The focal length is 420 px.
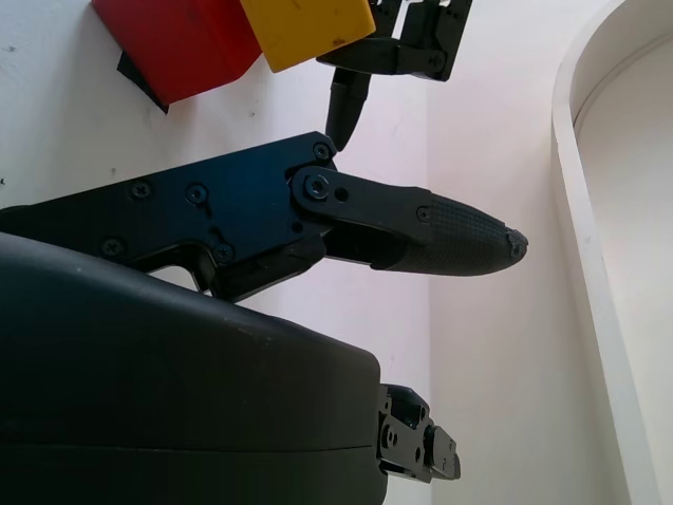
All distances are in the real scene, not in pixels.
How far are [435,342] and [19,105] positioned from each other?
26.32 inches

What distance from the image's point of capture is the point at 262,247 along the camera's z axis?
0.085m

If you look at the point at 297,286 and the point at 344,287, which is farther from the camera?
the point at 344,287

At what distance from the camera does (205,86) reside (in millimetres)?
185

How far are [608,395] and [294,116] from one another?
1.579 feet

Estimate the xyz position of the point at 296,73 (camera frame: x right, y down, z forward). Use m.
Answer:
(-0.031, -0.140, 0.324)

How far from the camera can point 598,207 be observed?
0.774m

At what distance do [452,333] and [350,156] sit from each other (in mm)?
426

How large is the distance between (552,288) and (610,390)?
22.5 centimetres

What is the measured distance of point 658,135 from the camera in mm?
782

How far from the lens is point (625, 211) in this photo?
740mm

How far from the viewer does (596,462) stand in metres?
0.552

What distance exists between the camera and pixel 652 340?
2.040 ft

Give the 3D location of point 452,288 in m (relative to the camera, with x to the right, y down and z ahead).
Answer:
(0.209, 0.066, 0.744)

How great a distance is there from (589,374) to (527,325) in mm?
116

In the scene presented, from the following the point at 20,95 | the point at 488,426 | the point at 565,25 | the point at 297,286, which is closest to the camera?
the point at 20,95

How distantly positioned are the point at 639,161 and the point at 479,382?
1.753 feet

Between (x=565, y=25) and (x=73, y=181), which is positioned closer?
(x=73, y=181)

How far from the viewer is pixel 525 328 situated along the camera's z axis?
2.187ft

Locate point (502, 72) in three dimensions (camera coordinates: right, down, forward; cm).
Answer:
(38.0, -41.2, 93.6)

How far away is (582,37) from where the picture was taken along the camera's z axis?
31.50 inches

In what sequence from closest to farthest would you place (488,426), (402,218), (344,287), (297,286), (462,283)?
(402,218), (297,286), (344,287), (488,426), (462,283)
